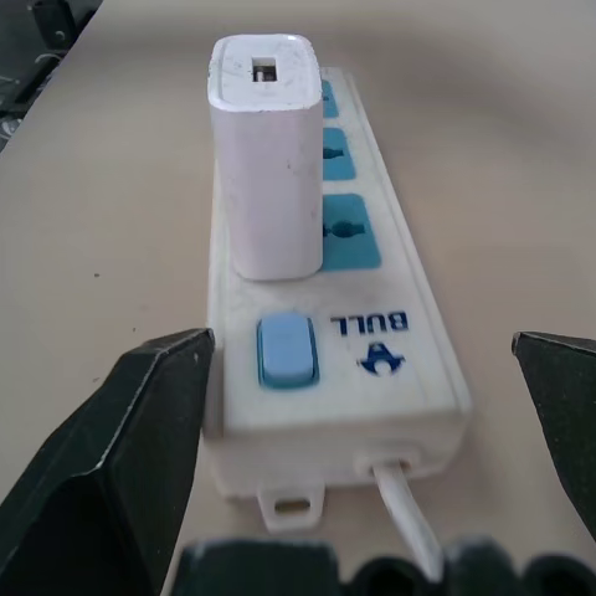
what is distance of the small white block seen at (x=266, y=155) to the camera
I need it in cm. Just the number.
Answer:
10.0
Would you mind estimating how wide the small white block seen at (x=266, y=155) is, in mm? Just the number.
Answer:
22
